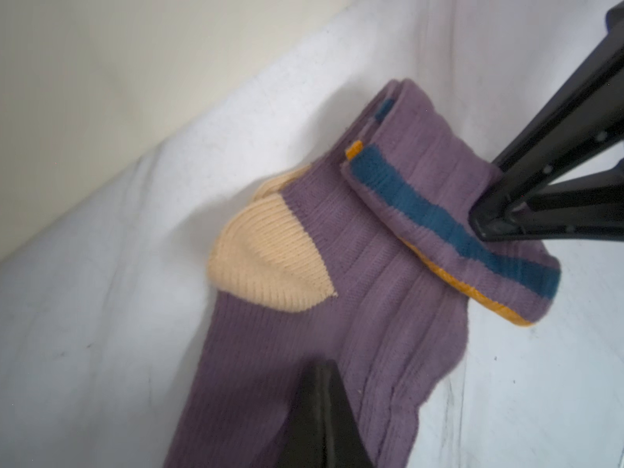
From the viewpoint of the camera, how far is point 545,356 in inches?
5.41

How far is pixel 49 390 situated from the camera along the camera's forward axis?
0.080 meters

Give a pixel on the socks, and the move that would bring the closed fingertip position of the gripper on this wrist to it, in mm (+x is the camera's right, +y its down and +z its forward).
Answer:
[357,316], offset (13, -20, 2)

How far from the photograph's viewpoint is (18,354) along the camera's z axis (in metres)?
0.079

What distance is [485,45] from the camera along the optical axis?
15.1 cm

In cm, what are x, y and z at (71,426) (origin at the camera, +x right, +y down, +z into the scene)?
(-7.0, 5.2, 8.1)

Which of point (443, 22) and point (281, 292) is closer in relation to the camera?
point (281, 292)

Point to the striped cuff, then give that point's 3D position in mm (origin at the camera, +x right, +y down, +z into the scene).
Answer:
(451,226), at (50, -3, 92)

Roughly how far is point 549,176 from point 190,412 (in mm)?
132

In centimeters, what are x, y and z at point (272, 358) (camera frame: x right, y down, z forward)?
(-1.3, 3.8, 8.8)

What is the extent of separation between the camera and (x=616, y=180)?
0.081 m

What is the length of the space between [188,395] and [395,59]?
0.160 meters

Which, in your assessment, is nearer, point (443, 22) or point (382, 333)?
point (382, 333)

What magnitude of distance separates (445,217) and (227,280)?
0.077m

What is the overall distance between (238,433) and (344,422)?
3.7cm

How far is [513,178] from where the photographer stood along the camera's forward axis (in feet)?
0.282

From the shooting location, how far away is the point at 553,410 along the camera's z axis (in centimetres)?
13.4

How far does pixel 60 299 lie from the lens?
0.272ft
